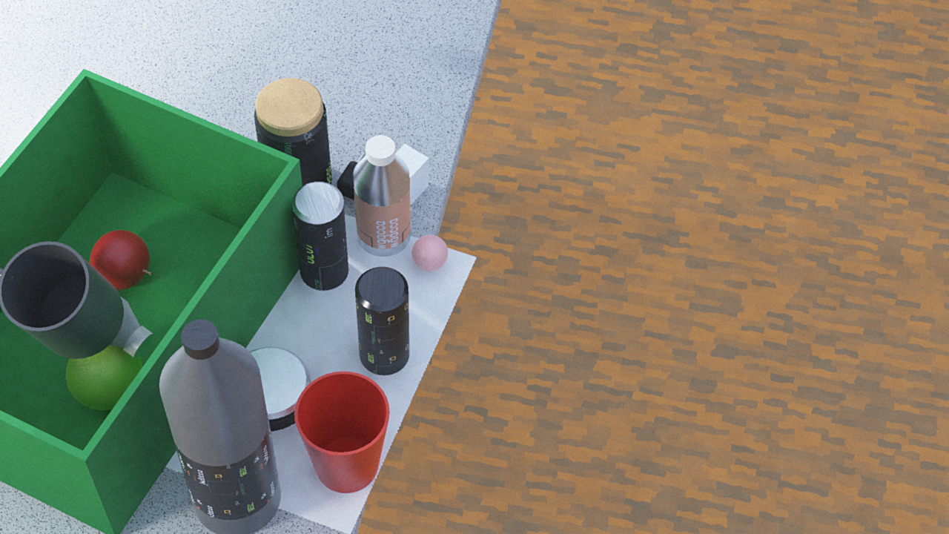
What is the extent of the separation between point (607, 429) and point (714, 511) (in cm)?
22.0

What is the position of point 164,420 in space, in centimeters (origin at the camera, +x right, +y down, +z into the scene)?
(-30.2, 14.9, 153.3)

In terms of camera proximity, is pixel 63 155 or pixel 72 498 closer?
pixel 72 498

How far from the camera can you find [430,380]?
8.690 feet

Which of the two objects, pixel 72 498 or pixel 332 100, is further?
pixel 332 100

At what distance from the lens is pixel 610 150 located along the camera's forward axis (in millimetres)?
2929

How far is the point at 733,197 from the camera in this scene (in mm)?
2876

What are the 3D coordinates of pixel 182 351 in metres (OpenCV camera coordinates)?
(-0.247, 0.071, 1.334)

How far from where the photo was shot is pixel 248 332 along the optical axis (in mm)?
1651

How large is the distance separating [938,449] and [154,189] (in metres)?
1.45

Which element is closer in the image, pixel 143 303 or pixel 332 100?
pixel 143 303

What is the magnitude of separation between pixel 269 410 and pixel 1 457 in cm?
26.1

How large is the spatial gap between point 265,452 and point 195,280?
1.043 ft

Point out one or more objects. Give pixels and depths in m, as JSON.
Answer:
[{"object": "ball", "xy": [429, 253], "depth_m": 1.693}, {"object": "cup", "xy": [343, 427], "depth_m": 1.590}]

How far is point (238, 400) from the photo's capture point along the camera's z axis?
4.436 feet

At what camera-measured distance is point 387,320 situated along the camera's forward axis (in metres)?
1.55

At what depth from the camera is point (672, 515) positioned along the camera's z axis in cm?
252.2

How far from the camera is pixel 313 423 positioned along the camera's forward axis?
61.11 inches
